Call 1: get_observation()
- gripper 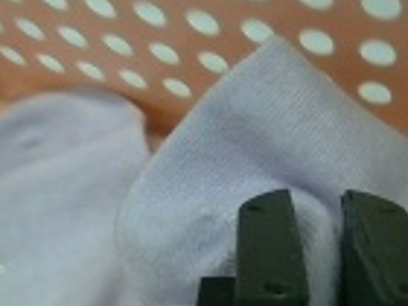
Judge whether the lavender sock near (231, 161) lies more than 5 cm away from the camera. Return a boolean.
True

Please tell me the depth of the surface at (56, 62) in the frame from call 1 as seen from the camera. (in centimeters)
20.8

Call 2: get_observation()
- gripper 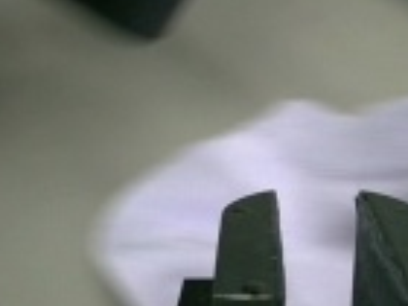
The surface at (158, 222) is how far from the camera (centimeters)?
16.7

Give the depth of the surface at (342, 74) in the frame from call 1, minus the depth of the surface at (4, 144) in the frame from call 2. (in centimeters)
-4.9

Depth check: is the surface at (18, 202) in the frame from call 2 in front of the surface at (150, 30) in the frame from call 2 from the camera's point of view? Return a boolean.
False

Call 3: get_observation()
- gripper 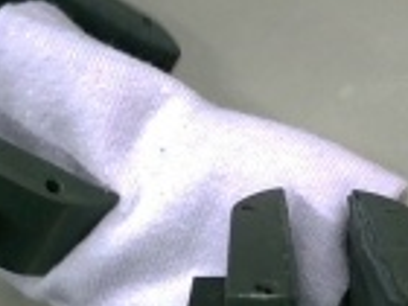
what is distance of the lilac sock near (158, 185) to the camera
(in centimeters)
10.1

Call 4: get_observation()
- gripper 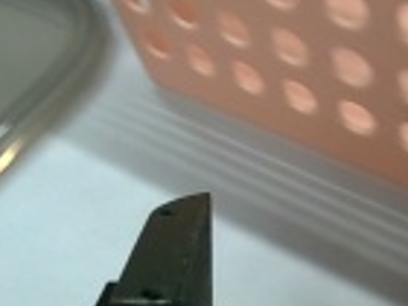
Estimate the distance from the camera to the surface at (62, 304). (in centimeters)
15.3

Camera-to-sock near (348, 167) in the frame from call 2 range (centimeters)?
17.2

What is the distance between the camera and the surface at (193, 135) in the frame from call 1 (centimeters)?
11.9

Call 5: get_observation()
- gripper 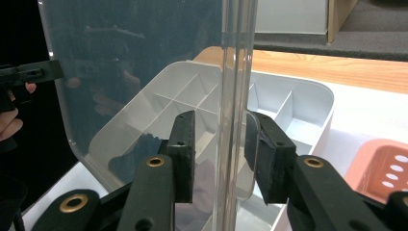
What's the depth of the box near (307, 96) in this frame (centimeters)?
27.3

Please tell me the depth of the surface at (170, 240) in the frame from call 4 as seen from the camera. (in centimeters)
8.9

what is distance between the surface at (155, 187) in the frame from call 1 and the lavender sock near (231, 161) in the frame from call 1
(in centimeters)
1.5

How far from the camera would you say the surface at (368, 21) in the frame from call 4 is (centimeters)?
11.4

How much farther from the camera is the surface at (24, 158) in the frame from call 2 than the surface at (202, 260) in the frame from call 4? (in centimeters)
10.9

